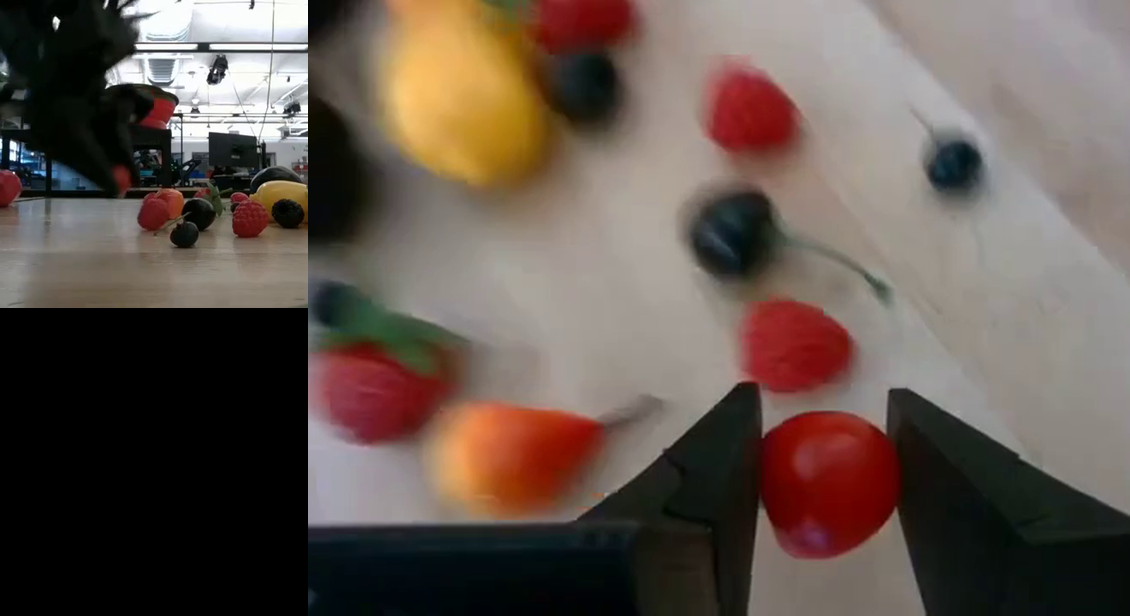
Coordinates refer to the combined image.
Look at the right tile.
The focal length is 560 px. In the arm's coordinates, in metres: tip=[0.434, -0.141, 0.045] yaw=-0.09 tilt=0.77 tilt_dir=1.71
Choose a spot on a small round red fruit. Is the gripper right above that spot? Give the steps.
Small round red fruit: pixel (829, 485)
Spot straight below the gripper: (824, 409)
Offset right in the picture ≈ 0.004 m
Offset up in the picture ≈ -0.017 m
Picture right, in the arm's axes = (cos(yaw), sin(yaw)) = (cos(-0.09), sin(-0.09)) = (0.996, -0.090)
Picture up, in the arm's axes = (-sin(yaw), cos(yaw)) = (0.090, 0.996)
Move = offset right · picture right + offset up · picture up = 0.004 · (0.996, -0.090) + (-0.017) · (0.090, 0.996) = (0.002, -0.017) m
Target = tip + move = (0.434, -0.141) + (0.002, -0.017) = (0.436, -0.158) m
Length of the move = √(0.002² + (-0.017)²) = 0.017 m
Lined up (within 0.02 m)? 0.017 < 0.02, so yes
